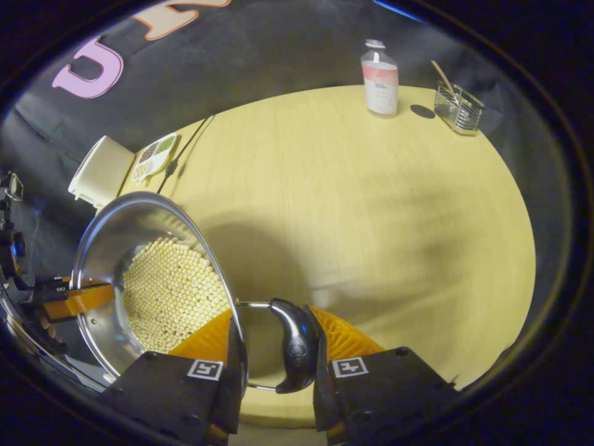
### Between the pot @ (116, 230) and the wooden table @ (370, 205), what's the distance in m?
0.342

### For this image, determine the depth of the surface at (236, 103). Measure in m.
0.408

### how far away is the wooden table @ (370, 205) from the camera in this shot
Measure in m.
0.255

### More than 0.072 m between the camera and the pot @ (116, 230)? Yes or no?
yes

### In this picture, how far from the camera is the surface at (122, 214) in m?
0.166

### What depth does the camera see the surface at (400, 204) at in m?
0.246

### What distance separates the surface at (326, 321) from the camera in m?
0.115

